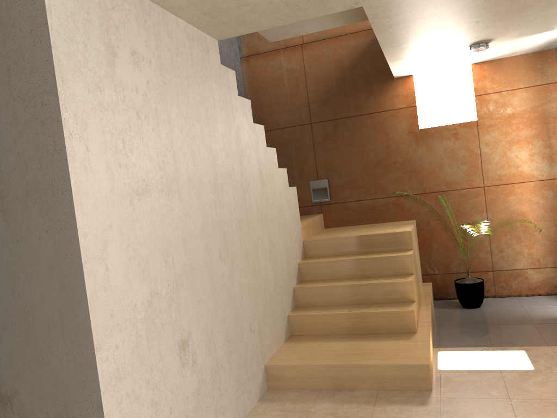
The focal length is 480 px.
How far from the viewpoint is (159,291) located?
234 centimetres

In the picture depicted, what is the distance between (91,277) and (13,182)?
0.50m

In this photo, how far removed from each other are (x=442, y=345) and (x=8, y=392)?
322cm

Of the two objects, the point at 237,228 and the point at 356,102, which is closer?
the point at 237,228

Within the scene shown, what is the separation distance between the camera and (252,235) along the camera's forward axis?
3.55m

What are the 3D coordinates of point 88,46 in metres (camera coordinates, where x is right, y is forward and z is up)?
(-0.80, 2.03, 0.68)

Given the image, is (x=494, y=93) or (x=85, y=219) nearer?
(x=85, y=219)

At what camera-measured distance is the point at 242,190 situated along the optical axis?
3.46 metres

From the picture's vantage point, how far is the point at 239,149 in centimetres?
348

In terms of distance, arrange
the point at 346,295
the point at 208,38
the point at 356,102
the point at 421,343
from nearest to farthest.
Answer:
the point at 208,38 → the point at 421,343 → the point at 346,295 → the point at 356,102

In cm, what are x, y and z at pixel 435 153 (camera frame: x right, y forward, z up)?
(173, 531, 61)

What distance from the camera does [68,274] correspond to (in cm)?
188

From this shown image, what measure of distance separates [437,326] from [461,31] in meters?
2.61

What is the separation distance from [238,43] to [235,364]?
4190mm

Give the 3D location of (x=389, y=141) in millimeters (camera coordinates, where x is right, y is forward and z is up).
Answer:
(1251, 5452, 759)

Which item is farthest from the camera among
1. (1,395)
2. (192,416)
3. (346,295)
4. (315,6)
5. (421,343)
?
(346,295)

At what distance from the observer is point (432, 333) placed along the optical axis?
416 centimetres

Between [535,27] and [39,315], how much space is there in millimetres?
4191

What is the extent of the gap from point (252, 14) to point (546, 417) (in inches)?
112

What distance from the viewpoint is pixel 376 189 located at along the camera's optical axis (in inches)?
218

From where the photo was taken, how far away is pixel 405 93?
17.6ft

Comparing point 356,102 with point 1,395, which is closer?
point 1,395

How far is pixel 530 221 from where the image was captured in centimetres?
507
